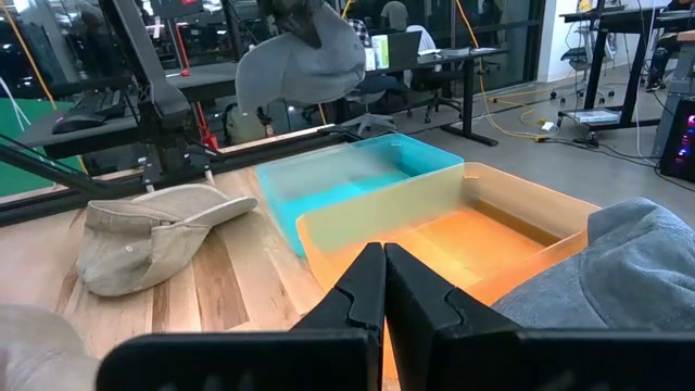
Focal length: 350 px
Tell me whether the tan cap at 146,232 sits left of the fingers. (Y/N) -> Y.
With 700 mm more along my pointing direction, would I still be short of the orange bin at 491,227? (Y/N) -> N.
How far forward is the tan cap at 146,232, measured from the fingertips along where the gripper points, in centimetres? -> About 28.8 cm.
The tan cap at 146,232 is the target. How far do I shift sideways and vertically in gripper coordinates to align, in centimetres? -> Left 26.6 cm; down 13.8 cm.
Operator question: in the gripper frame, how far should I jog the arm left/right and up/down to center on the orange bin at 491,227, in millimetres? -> Right 163 mm; down 139 mm.
